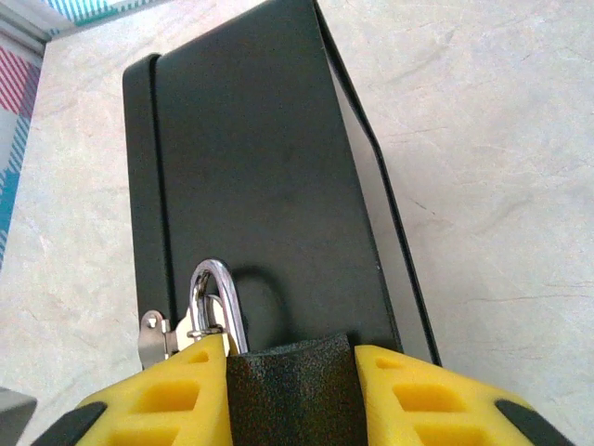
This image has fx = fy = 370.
Relative to the camera, the black foam-like block at [292, 400] sits at a depth of 0.074 m.
The box at [251, 167] is at a depth of 0.124 m.
Going straight from the black foam-like block at [292, 400] to the box at [251, 167] covers 0.076 m.
Taking depth into account, the spot at pixel [252, 23] and the spot at pixel [100, 404] are 0.130 m apart.
